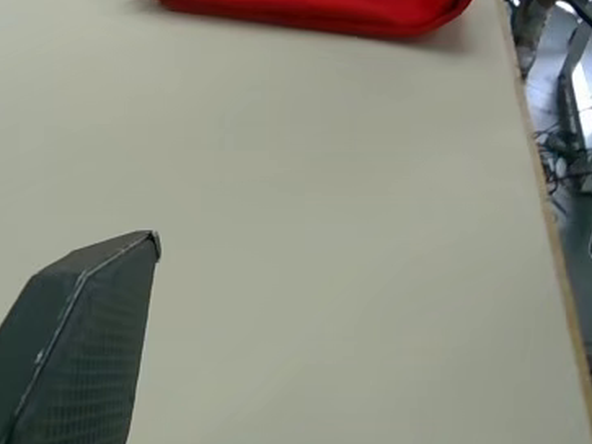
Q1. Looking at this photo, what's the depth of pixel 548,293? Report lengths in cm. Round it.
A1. 25 centimetres

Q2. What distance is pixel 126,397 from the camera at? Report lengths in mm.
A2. 86 millimetres

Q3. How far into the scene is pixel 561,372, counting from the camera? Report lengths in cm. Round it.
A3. 22 centimetres

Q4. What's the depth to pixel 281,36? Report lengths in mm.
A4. 400 millimetres

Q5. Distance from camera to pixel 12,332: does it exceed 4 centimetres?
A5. yes

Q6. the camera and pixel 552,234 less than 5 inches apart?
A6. no

